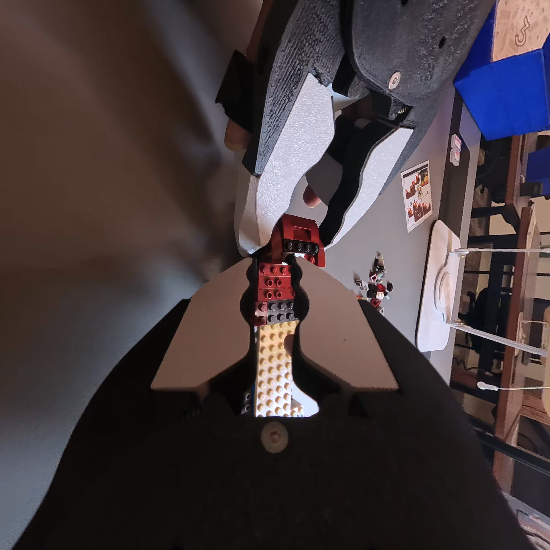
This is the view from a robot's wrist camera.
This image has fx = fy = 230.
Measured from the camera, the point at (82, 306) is 11cm away.
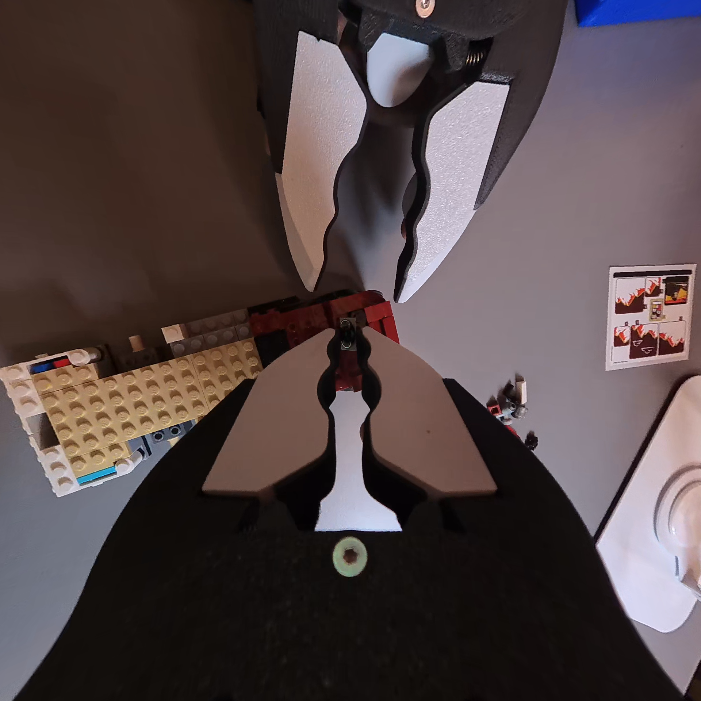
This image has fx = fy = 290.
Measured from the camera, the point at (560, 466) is 24cm away.
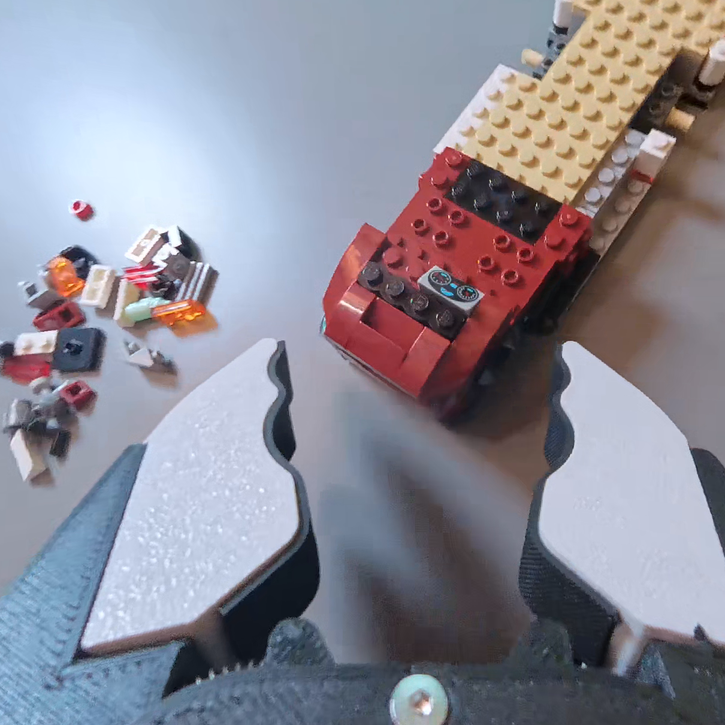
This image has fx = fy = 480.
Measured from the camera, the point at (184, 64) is 23cm away.
